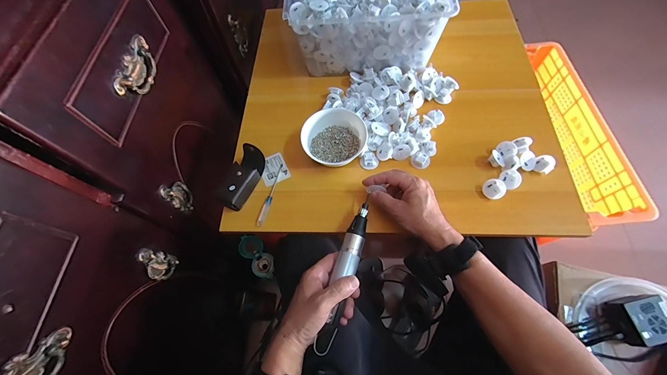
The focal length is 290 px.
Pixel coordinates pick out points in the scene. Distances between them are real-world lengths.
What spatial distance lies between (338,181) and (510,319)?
0.31m

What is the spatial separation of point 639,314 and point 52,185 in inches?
34.12

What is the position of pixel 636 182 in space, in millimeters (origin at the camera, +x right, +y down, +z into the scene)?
(711, -12, 672)

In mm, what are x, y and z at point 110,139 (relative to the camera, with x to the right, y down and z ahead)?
(-256, -55, 329)

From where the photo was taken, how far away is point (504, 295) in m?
0.36

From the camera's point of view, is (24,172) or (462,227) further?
(462,227)

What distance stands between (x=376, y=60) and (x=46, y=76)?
0.50 m

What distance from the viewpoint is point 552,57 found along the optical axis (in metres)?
0.87

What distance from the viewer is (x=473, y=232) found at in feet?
1.52

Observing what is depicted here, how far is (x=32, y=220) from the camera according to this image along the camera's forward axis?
258 mm

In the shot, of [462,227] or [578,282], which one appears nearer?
[462,227]

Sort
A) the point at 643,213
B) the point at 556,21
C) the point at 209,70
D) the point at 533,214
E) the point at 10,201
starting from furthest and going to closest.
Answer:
the point at 556,21 > the point at 643,213 > the point at 209,70 > the point at 533,214 > the point at 10,201

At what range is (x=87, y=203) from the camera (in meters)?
0.31

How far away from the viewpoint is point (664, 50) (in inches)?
47.44

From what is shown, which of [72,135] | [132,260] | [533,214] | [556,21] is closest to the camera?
[72,135]

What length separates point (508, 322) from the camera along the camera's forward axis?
0.35m

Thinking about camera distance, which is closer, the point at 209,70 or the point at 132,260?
the point at 132,260

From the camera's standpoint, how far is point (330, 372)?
1.275ft

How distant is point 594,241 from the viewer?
0.88 m

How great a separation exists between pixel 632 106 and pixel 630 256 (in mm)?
706

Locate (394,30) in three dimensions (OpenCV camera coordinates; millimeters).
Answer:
(108, -278, 509)

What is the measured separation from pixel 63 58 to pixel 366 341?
509 mm

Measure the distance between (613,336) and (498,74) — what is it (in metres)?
0.54
